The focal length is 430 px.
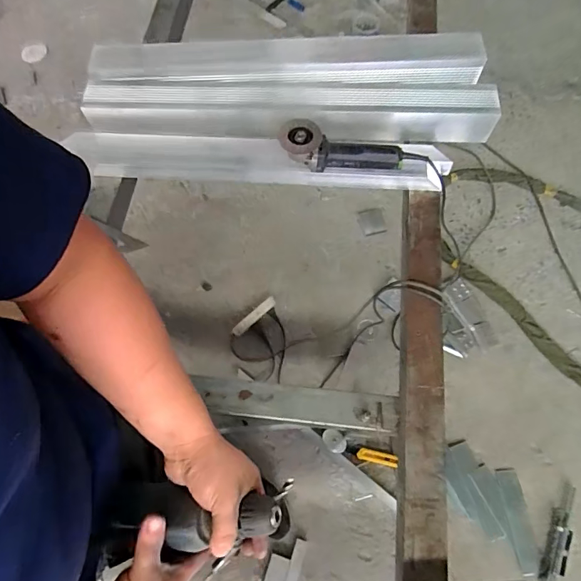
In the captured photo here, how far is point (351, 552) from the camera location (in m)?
1.146

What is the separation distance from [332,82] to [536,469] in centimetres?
122.3

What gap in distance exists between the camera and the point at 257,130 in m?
1.096

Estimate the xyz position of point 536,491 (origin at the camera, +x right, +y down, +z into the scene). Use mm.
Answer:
(695, 568, 1203)

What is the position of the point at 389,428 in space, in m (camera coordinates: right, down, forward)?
(0.216, 0.301, 0.928)

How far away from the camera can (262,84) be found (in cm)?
111.5

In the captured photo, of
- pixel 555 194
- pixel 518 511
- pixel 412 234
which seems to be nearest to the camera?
pixel 412 234

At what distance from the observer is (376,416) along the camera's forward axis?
3.083 ft

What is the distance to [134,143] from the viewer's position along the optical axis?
1.082 m

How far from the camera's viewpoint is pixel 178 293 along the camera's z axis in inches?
57.17

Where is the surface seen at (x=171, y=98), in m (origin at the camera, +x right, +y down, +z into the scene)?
(-0.300, -0.486, 1.078)

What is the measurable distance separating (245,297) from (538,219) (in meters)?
1.116

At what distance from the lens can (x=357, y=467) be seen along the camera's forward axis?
123.6 cm

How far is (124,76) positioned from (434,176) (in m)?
0.837

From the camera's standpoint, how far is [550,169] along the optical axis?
166.3 cm

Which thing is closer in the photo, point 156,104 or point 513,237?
point 156,104

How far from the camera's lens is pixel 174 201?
150.6cm

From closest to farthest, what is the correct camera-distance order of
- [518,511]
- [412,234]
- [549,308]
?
[412,234]
[518,511]
[549,308]

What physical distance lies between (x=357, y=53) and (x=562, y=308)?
1057mm

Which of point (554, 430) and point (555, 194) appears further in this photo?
point (555, 194)

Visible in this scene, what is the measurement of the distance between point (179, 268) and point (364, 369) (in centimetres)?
71.5

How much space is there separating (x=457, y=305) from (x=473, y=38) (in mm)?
778

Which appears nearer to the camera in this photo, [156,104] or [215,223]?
[156,104]
